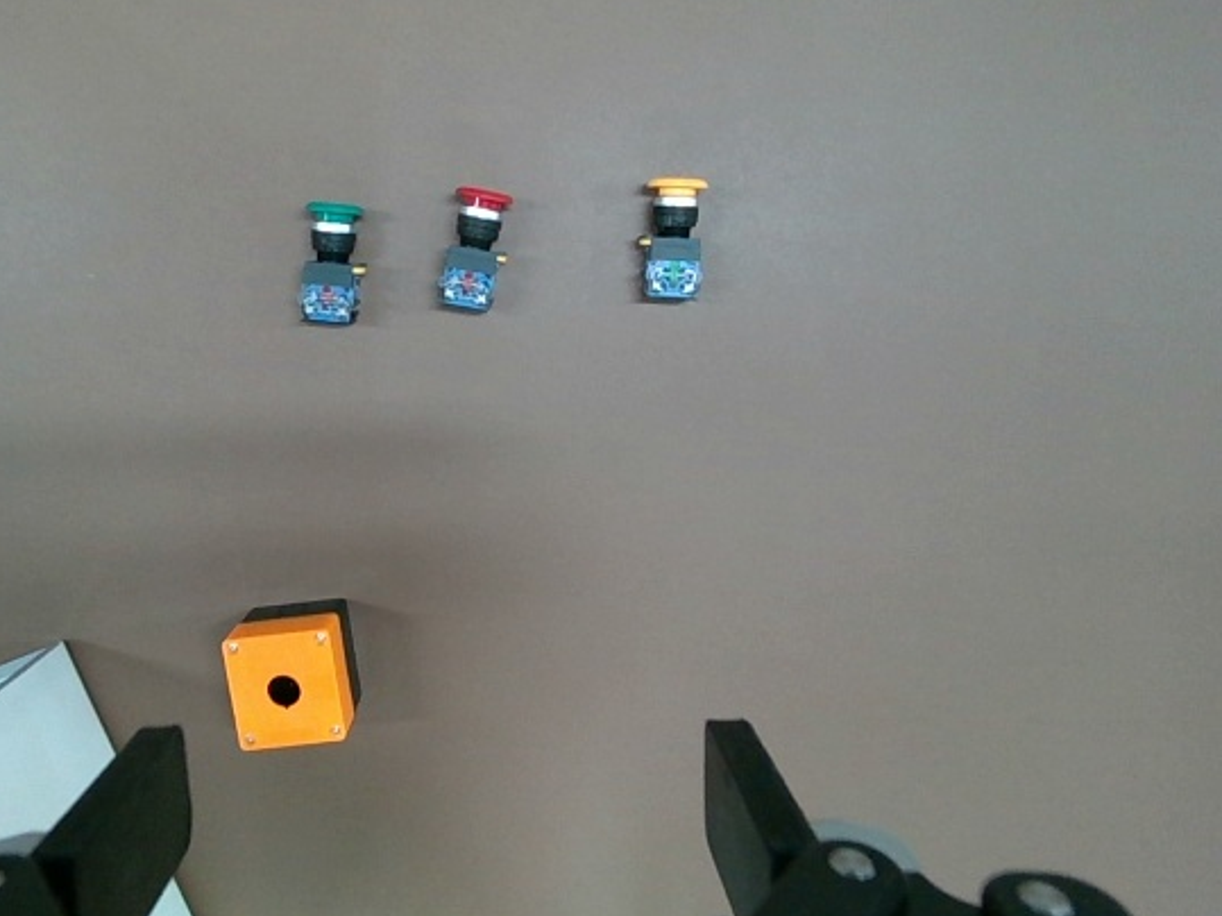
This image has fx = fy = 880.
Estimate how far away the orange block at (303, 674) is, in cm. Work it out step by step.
Actual span ≈ 8.4 cm
Edge pixels: (226, 684), (355, 668)
Apparent span = √((355 − 226)² + (684 − 668)²) = 130 px
Depth = focal length × actual span / apparent span = 880 × 8.4 / 130 = 56.9 cm
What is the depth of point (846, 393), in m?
0.608
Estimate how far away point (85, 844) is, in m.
0.114
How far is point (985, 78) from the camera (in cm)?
57.7
